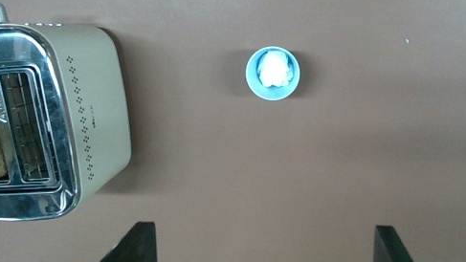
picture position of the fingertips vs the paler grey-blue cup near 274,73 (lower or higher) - lower
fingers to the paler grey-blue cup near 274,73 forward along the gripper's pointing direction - 41 cm
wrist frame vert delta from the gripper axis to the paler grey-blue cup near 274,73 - up: 8 cm
